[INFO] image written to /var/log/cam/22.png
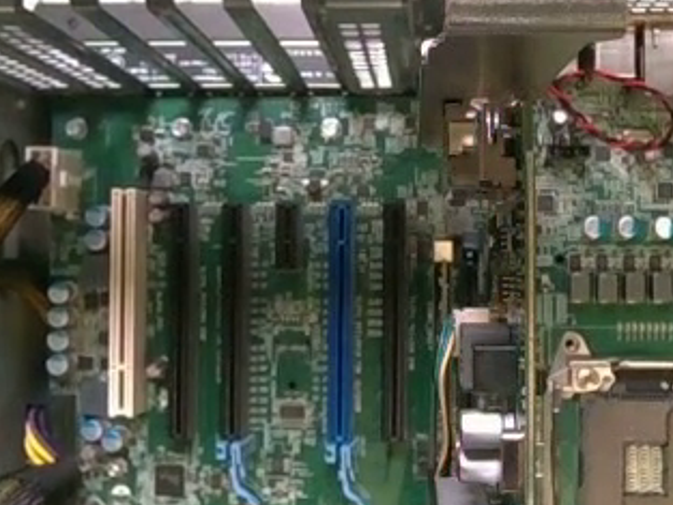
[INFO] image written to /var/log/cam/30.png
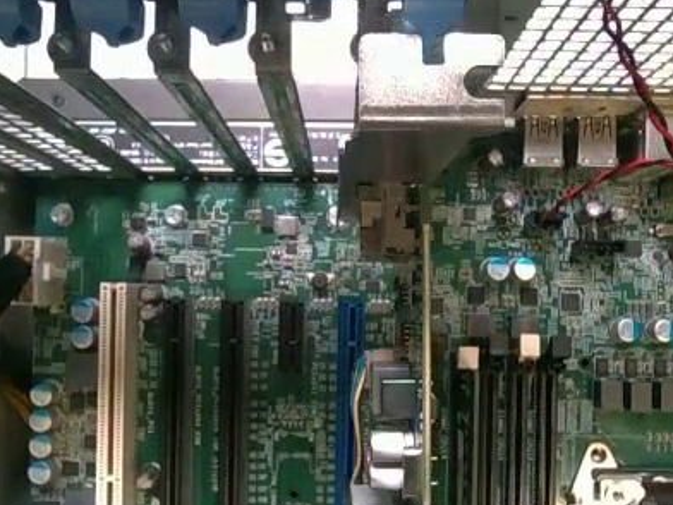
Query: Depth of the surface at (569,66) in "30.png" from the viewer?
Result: 19.0 centimeters
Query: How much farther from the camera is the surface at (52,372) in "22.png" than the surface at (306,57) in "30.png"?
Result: 19.3 centimeters
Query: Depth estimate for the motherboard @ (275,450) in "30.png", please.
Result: 23.8 centimeters
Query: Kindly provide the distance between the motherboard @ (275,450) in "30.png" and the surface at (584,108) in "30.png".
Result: 15.6 centimeters
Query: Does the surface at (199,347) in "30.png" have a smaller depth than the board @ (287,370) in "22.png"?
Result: yep
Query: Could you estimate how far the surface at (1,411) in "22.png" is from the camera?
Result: 32.0 centimeters
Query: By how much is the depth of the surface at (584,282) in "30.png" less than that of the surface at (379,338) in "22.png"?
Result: 8.5 centimeters
